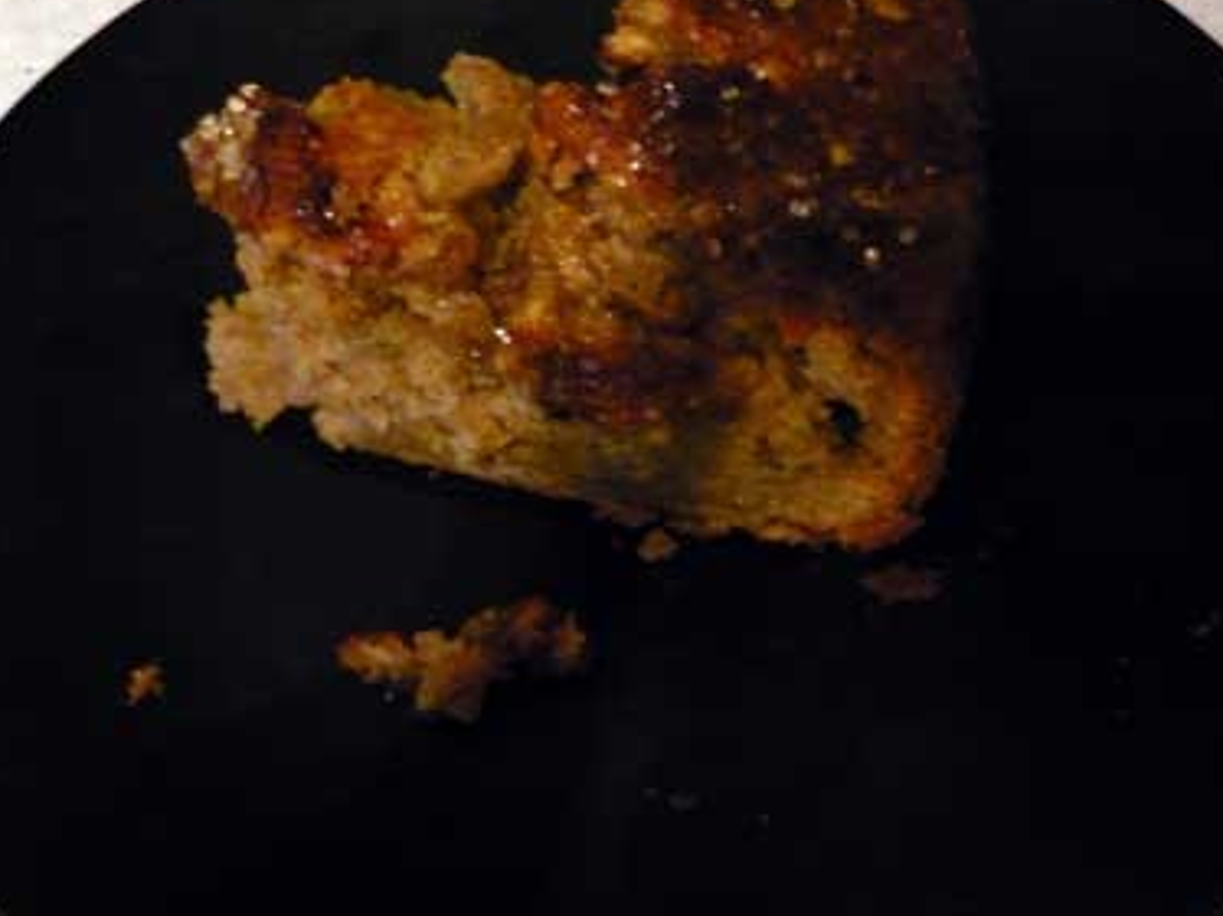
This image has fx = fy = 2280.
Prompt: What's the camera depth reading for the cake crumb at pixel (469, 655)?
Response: 276 mm

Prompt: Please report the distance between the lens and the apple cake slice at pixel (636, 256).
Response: 279 mm

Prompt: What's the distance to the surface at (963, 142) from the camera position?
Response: 287 mm

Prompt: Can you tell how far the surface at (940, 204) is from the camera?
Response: 281 mm

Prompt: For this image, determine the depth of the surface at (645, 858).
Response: 263 mm

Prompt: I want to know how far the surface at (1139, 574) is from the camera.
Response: 276 mm

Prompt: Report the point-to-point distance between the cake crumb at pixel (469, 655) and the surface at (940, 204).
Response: 80 mm

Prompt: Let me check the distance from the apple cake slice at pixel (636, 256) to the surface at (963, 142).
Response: 45 mm

